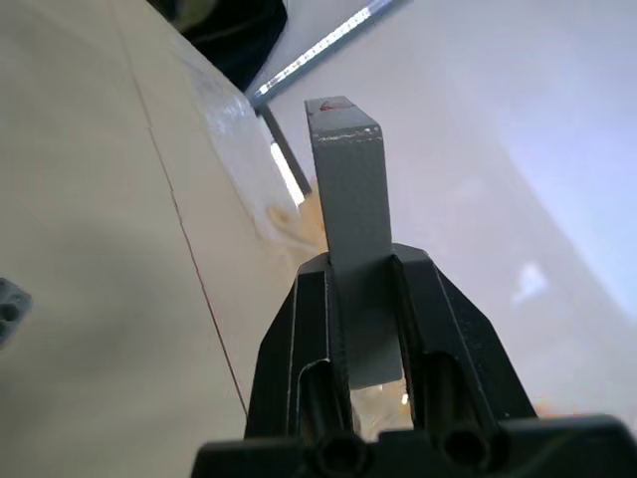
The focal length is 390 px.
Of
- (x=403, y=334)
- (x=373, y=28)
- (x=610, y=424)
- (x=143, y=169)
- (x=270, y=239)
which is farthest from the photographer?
(x=373, y=28)

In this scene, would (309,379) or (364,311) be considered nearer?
(309,379)

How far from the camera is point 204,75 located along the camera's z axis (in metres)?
0.703

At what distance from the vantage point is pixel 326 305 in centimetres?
7.5

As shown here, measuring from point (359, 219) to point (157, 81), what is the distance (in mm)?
492

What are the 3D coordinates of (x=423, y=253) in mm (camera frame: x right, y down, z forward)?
(23, 4, 86)

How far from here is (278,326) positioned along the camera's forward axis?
0.236 feet

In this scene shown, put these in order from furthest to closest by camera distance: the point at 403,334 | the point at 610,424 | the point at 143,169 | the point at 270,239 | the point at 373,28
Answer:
the point at 373,28, the point at 270,239, the point at 143,169, the point at 403,334, the point at 610,424

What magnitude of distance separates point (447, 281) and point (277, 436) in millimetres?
42

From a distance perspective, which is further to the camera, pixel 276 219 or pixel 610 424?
pixel 276 219

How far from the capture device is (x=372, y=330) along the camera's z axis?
93mm

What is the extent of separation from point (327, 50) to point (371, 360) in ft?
3.700

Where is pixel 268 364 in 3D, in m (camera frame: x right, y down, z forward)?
(-0.009, 0.022, 0.066)

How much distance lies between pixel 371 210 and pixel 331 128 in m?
0.019

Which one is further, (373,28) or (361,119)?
(373,28)

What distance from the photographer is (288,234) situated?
58.4 centimetres

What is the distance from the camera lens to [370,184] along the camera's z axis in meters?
0.083

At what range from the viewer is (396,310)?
81 mm

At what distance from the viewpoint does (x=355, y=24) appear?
1.054 meters

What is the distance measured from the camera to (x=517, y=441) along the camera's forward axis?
5.0 centimetres

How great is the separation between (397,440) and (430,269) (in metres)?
0.036

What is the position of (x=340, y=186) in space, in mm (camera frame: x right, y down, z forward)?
(4, -10, 83)
